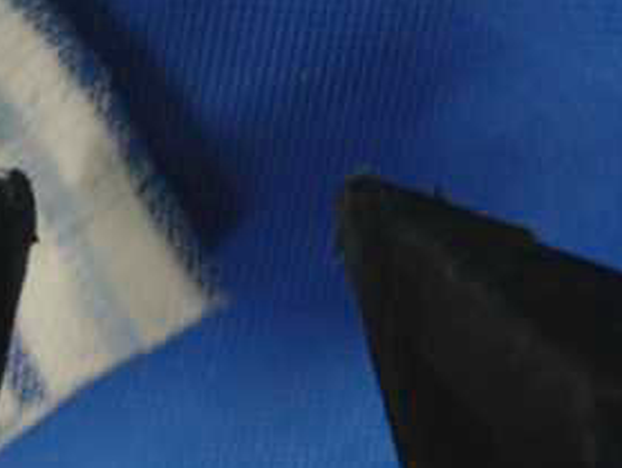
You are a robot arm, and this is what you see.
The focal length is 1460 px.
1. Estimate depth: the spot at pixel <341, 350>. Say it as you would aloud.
One hundred eighty-nine millimetres.
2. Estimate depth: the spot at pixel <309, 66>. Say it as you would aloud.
One hundred eighty-four millimetres.
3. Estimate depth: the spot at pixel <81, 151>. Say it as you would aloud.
One hundred seventy-six millimetres.
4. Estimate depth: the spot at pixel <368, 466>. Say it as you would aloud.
One hundred ninety-two millimetres.
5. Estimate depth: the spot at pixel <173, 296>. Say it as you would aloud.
One hundred seventy-nine millimetres.
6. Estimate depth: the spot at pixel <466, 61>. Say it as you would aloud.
One hundred eighty-five millimetres.
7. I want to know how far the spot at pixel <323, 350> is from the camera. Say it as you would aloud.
One hundred eighty-nine millimetres.
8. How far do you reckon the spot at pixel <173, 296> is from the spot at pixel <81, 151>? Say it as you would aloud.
Twenty-one millimetres.
